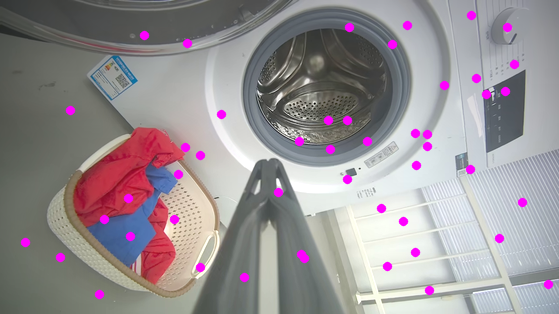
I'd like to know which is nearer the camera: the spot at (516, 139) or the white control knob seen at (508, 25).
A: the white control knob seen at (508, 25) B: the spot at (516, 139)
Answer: A
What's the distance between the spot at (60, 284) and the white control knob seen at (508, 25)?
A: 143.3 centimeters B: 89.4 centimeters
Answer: B
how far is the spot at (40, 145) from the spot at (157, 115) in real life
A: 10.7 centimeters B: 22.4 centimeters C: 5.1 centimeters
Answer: B
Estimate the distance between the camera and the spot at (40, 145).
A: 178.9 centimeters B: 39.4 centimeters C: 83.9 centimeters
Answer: B
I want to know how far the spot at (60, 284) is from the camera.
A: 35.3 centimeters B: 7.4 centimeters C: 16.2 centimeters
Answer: A
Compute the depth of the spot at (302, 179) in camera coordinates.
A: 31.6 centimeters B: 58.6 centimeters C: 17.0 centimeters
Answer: B
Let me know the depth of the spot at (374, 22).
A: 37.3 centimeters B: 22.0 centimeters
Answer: A
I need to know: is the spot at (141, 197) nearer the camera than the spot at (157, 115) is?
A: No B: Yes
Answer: B
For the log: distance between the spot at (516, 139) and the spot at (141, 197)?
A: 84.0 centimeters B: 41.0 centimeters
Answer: A
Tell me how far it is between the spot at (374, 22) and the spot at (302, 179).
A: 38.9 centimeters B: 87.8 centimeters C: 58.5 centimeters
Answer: A
